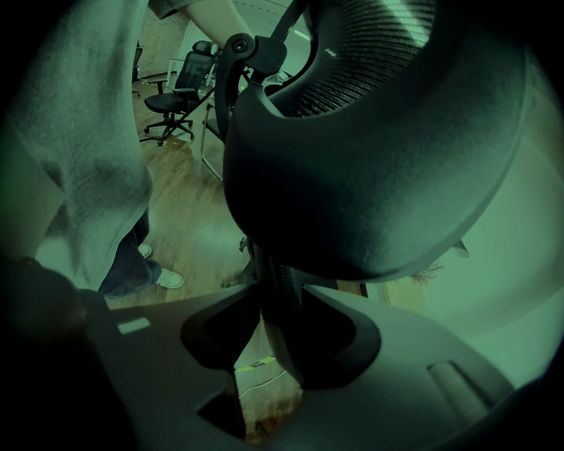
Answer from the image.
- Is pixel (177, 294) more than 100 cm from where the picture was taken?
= no
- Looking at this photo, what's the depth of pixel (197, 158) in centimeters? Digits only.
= 116.7
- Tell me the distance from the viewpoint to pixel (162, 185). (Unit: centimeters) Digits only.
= 86.1
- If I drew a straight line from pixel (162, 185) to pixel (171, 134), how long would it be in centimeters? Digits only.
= 86.1
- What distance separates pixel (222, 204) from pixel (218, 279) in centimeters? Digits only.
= 61.7
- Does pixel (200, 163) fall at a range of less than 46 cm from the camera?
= no
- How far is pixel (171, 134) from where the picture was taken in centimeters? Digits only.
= 113.4
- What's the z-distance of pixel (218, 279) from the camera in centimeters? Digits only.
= 79.1
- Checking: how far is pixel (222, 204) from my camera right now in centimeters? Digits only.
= 108.0
